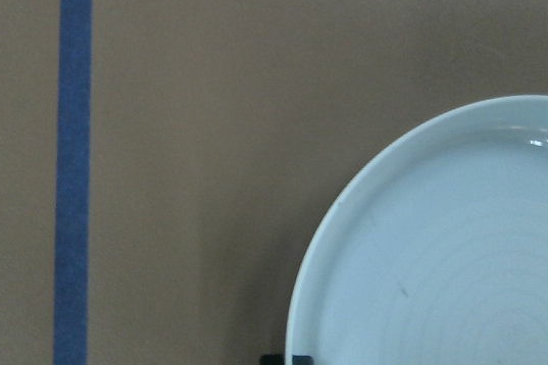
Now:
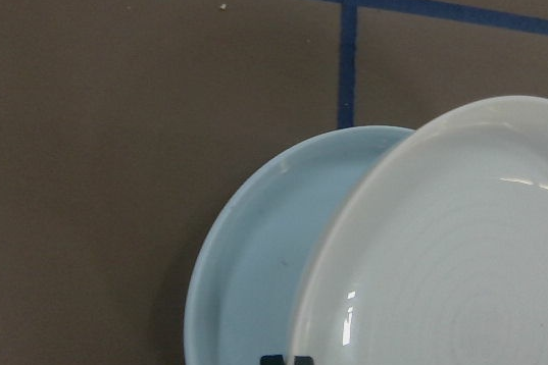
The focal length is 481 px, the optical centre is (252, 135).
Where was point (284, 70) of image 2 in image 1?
out of view
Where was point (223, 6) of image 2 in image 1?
out of view
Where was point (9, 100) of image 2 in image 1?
out of view
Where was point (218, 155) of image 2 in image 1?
out of view
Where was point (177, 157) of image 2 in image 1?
out of view
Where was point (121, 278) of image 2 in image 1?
out of view
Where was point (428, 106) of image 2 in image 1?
out of view
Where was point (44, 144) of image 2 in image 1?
out of view
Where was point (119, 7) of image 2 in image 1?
out of view
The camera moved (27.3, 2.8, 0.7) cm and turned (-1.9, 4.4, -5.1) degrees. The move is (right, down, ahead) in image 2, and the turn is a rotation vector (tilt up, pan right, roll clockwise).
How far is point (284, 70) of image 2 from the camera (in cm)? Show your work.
Match in image 1: out of view, so can't triangulate
Depth: about 25.0 cm
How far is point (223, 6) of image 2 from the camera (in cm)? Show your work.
Match in image 1: out of view, so can't triangulate
Depth: about 24.3 cm
